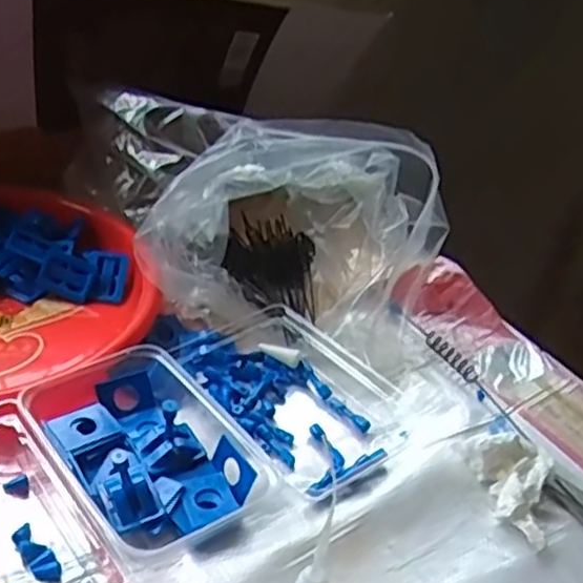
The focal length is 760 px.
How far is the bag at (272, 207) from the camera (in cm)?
64.6
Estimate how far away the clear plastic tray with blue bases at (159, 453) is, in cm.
50.1
